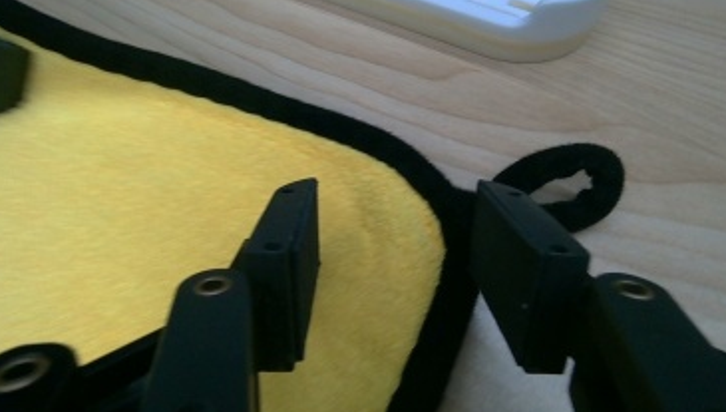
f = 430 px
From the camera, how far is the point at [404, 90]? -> Around 15.6 cm
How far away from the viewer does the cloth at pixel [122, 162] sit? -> Around 12.1 cm
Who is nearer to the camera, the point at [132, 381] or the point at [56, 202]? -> The point at [132, 381]
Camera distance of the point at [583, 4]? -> Around 14.6 cm
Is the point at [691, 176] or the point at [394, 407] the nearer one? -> The point at [394, 407]
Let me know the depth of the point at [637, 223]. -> Around 12.7 cm
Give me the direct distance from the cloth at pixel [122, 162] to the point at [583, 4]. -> Around 15.6 cm
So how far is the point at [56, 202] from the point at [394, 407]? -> Around 10.4 cm
